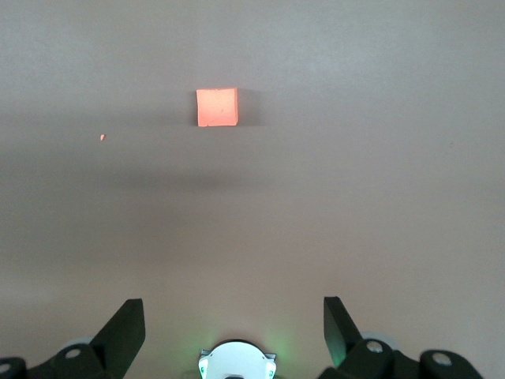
L/R of the orange block w.r.t. gripper = left
the orange block camera depth (centimetres) = 50.4
gripper-frame vertical shift to the orange block (centimetres) = up 16.4
